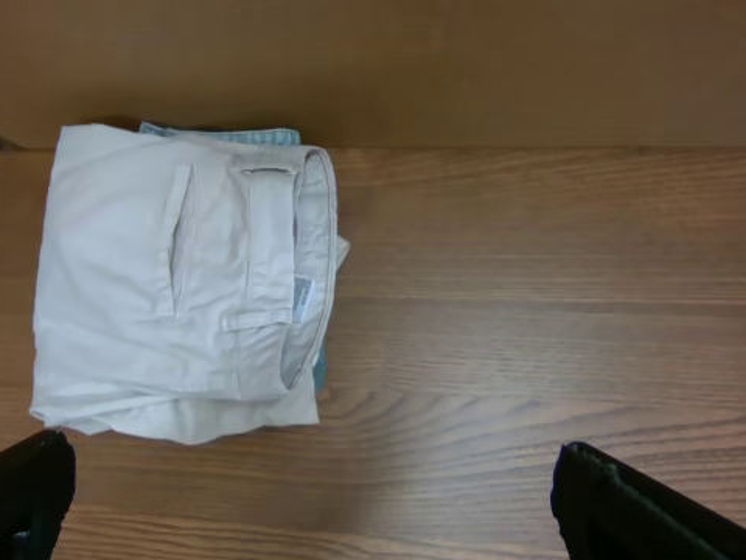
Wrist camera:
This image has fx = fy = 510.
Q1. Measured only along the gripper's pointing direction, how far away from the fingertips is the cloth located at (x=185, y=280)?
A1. 30.6 cm.

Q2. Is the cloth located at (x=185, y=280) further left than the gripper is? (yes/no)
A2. Yes.

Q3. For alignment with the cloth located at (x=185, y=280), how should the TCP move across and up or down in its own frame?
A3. 11.0 cm left / 11.2 cm down.

